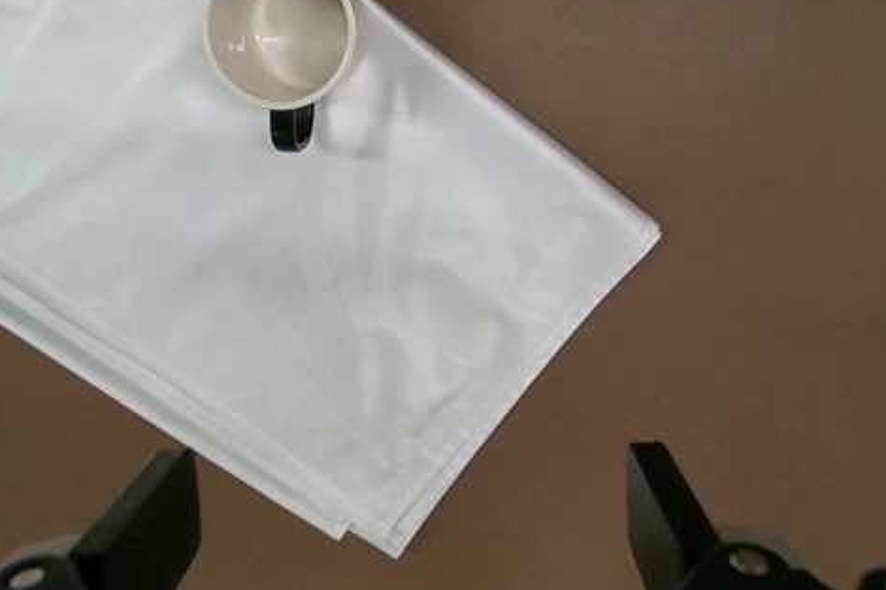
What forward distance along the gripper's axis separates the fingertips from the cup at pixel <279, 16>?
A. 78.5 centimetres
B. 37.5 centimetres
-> B.
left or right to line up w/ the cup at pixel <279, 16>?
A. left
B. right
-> A.
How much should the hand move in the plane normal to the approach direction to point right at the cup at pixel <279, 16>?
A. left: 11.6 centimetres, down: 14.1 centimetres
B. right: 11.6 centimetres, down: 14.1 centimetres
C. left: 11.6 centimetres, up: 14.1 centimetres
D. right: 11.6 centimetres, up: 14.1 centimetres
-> C.
